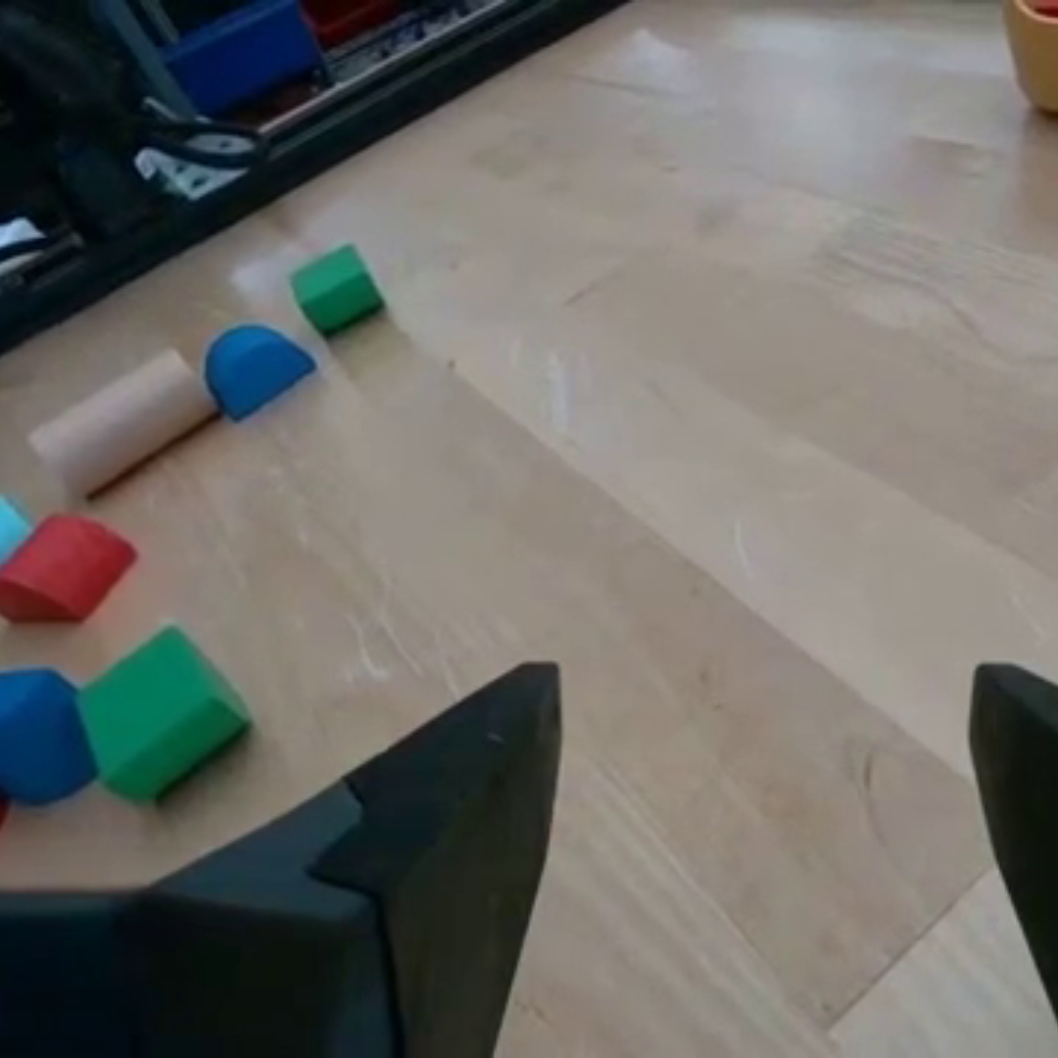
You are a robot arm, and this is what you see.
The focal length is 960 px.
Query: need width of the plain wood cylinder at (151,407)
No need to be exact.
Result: 28 mm
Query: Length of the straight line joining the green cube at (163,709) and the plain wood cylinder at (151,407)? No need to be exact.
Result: 176 mm
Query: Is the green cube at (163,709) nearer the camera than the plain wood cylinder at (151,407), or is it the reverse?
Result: the green cube
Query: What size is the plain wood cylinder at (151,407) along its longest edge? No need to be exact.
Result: 59 mm
